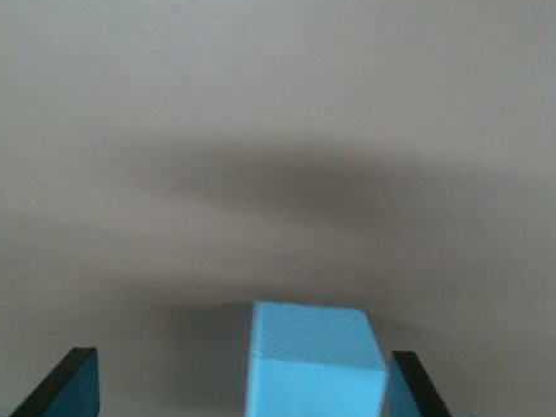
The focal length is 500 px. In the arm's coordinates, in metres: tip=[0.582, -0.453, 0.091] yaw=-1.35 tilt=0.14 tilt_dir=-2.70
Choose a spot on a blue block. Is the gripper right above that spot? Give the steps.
Blue block: pixel (316, 374)
Going straight down, the gripper lands at: (251, 245)
Gap right in the picture: about 0.027 m
Gap up in the picture: about -0.033 m
Picture right, in the arm's axes = (cos(yaw), sin(yaw)) = (cos(-1.35), sin(-1.35)) = (0.219, -0.976)
Picture up, in the arm's axes = (-sin(yaw), cos(yaw)) = (0.976, 0.219)
Move = gap right * picture right + gap up * picture up = 0.027 * (0.219, -0.976) + (-0.033) * (0.976, 0.219) = (-0.026, -0.034) m
New position = tip + move = (0.582, -0.453) + (-0.026, -0.034) = (0.556, -0.487) m
Length of the move = sqrt((-0.026)^2 + (-0.034)^2) = 0.043 m
Lined up (within 0.02 m)? 0.043 >= 0.02, so no
